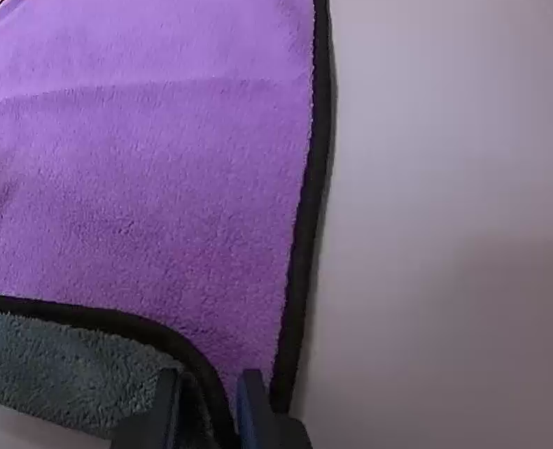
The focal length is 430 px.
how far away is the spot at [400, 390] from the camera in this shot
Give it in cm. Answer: 13.0cm
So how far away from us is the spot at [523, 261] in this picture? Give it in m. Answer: 0.145m
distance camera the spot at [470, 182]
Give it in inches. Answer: 6.4in
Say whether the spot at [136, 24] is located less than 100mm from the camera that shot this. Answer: No
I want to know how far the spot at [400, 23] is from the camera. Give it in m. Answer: 0.212m
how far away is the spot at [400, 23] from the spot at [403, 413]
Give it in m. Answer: 0.193m
